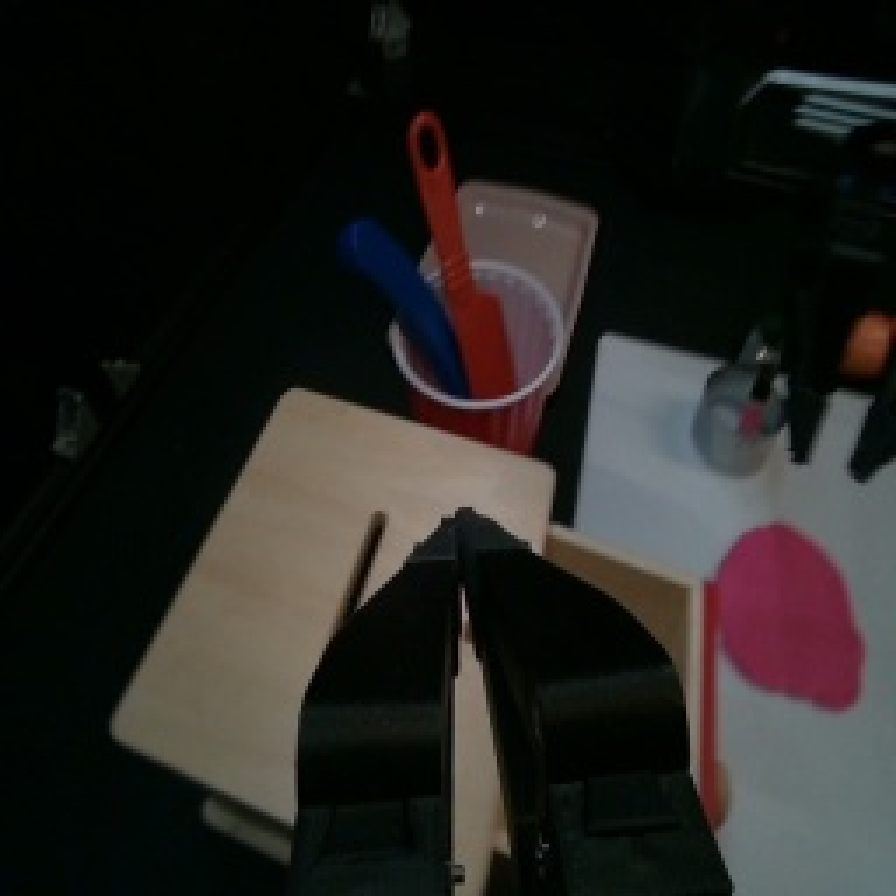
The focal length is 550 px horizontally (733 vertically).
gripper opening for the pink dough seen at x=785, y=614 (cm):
8.8
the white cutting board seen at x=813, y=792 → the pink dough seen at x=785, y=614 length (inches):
3.5
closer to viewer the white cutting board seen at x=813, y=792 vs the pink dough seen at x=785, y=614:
white cutting board
